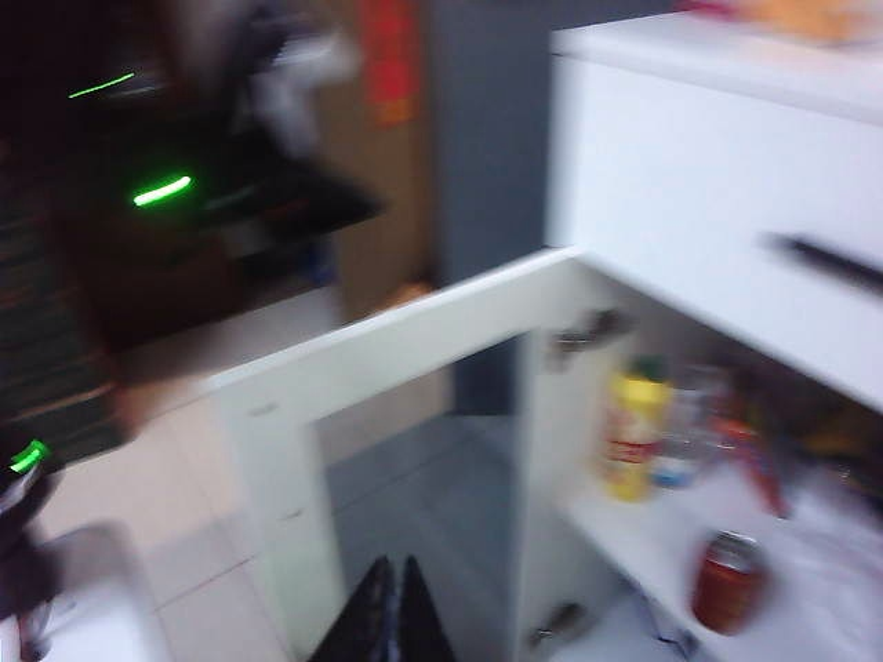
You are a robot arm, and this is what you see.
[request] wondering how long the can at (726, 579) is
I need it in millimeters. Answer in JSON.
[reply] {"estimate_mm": 119}
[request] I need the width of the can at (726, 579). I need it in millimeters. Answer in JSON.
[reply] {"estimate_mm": 72}
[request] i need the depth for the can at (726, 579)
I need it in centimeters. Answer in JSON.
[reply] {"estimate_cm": 67.3}
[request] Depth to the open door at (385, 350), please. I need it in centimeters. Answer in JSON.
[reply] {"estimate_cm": 55.1}
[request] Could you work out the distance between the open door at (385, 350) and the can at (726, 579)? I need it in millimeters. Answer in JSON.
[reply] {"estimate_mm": 448}
